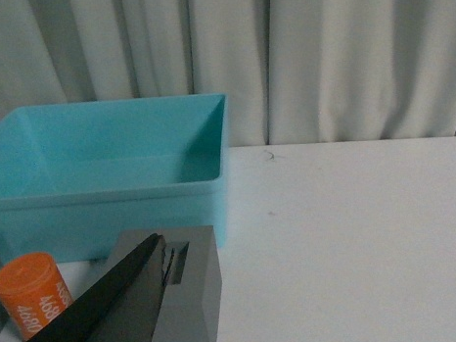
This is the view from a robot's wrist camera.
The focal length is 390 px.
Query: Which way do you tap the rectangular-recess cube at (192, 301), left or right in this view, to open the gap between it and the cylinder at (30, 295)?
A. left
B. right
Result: B. right
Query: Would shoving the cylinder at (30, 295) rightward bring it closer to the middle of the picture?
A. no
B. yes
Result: B. yes
